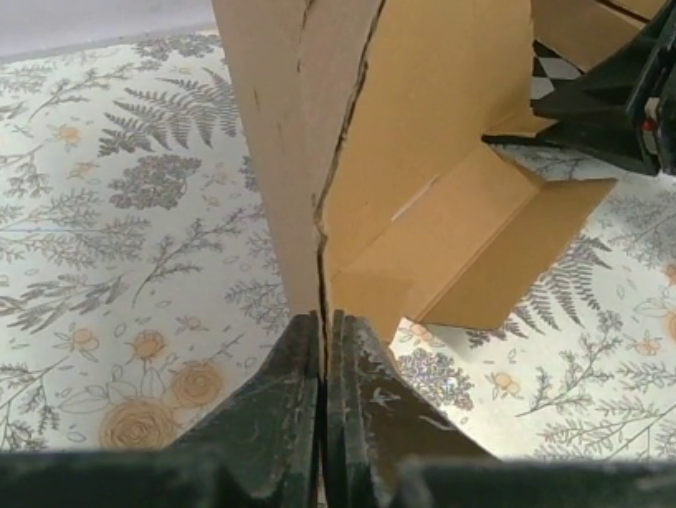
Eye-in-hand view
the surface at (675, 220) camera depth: 559 mm
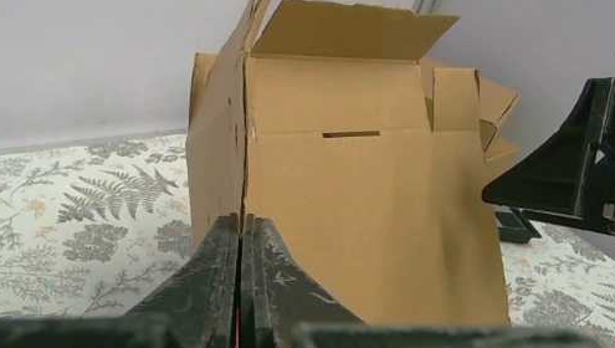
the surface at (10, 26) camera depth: 567 mm
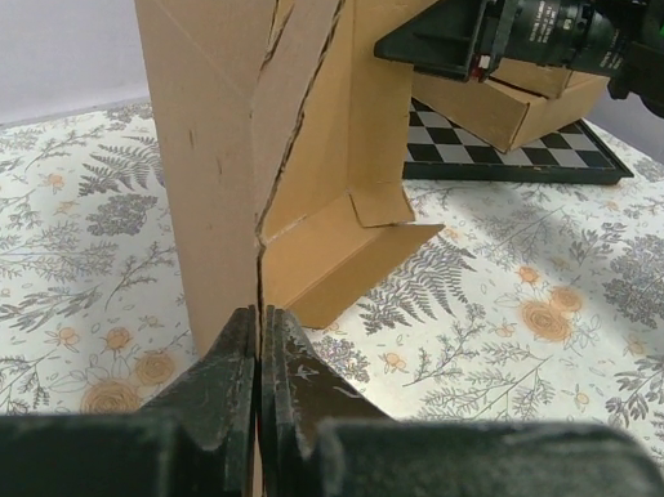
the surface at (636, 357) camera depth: 491 mm
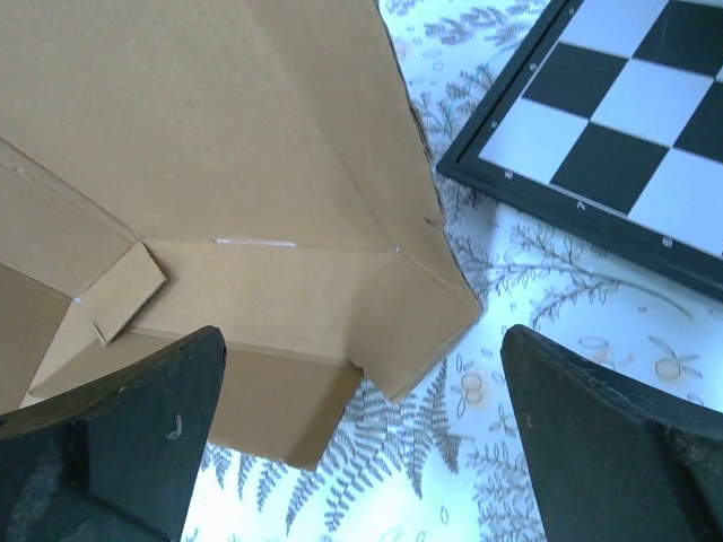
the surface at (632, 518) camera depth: 77 mm
